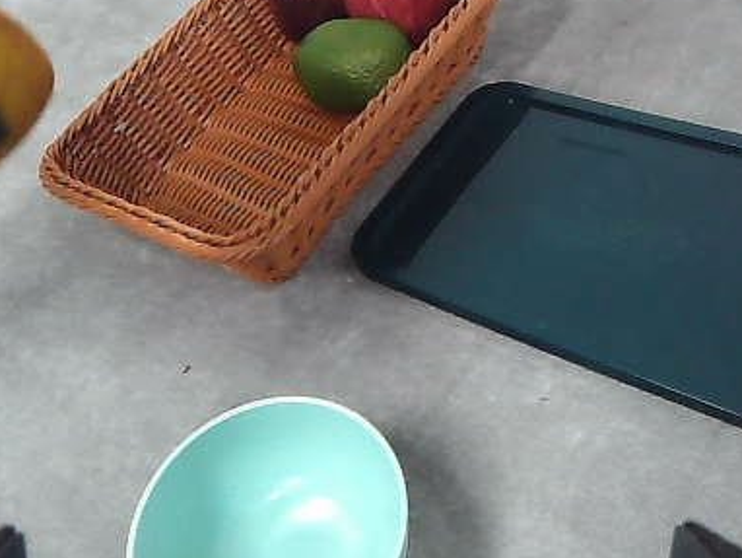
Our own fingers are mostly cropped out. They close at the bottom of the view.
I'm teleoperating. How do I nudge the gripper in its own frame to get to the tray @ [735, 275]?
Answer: 0.185 meters right, 0.051 meters down, 0.300 meters forward
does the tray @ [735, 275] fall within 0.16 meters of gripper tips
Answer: no
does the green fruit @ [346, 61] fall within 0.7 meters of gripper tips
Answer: yes
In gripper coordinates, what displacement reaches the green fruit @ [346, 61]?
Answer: 0.001 meters left, 0.039 meters up, 0.435 meters forward
